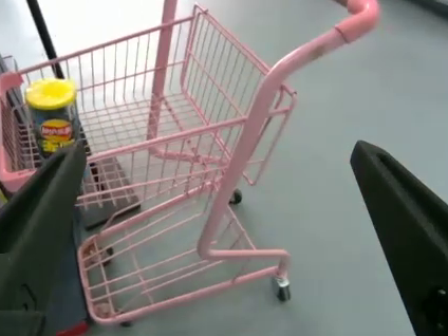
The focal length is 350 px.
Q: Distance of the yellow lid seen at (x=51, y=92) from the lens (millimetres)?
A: 488 millimetres
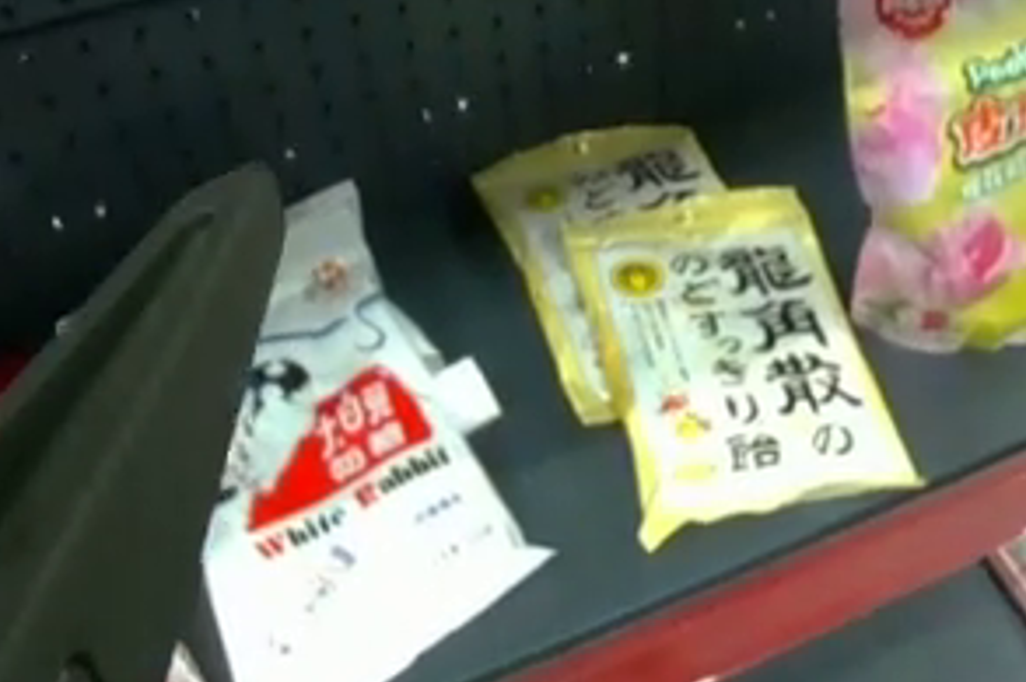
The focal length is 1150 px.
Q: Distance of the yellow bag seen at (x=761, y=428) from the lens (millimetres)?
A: 528 millimetres
